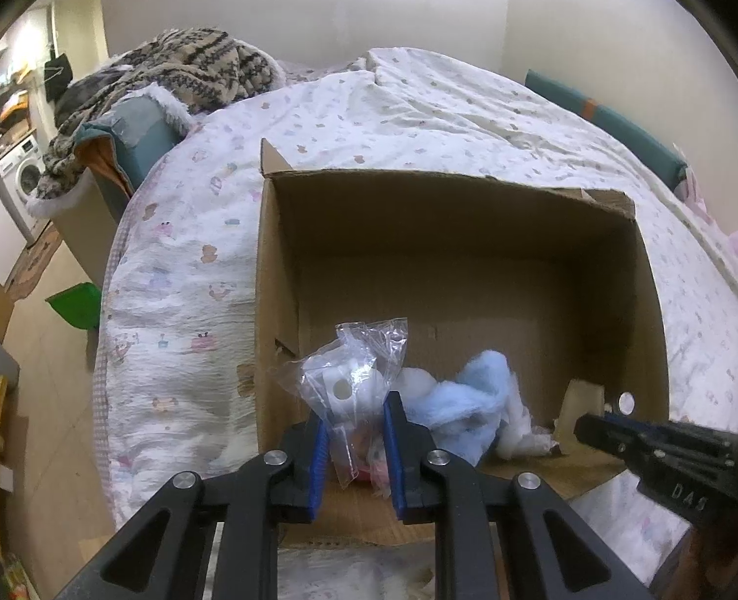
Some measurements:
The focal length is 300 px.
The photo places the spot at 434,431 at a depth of 15 cm.
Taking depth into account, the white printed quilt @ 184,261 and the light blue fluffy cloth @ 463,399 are 30 cm apart.
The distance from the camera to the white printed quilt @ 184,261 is 28 cm.
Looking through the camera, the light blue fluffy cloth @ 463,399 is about 15 cm away.
